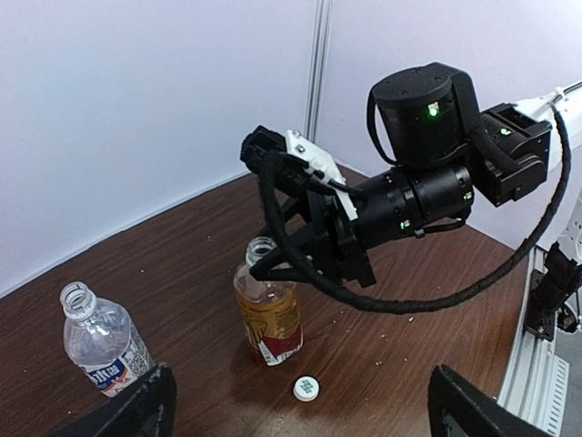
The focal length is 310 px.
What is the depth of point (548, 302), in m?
0.437
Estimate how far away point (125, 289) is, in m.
0.440
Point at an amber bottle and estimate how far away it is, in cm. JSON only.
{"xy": [268, 319], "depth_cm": 30.7}
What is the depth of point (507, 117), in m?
0.221
